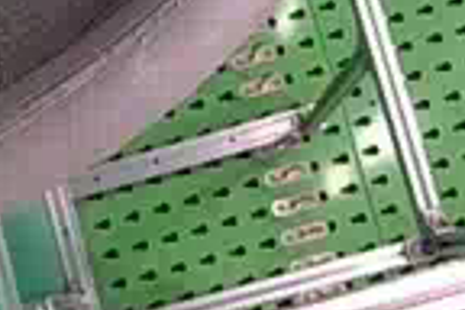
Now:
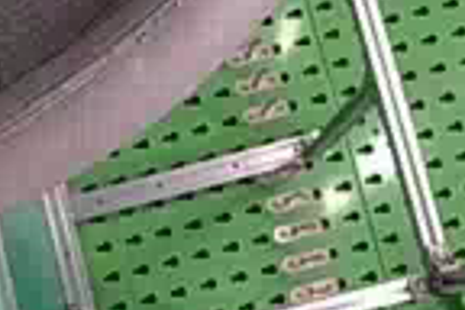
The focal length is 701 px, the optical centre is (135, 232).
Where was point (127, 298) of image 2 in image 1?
[126, 275]
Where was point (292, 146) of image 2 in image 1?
[288, 120]
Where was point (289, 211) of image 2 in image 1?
[286, 184]
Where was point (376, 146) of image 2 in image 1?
[372, 118]
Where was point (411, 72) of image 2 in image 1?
[407, 43]
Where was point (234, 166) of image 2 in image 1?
[231, 140]
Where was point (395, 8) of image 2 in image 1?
out of view
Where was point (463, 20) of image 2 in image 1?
out of view
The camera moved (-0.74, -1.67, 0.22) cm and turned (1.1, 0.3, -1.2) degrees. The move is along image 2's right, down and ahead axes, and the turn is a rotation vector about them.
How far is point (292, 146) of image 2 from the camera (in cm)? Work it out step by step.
Same point in image 1: (288, 120)
Lens distortion: small
Without the rotation = (288, 120) rotated by (-1.1, -0.3, 1.2) degrees = (286, 137)
Parallax in y = 137 - 146 = -9 px, too small to triangulate
Depth ≈ 110.2 cm
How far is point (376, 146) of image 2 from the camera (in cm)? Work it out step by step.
Same point in image 1: (372, 118)
Lens distortion: small
Without the rotation = (372, 118) rotated by (-1.1, -0.3, 1.2) degrees = (369, 137)
Parallax in y = 137 - 146 = -9 px, too small to triangulate
Depth ≈ 113.1 cm
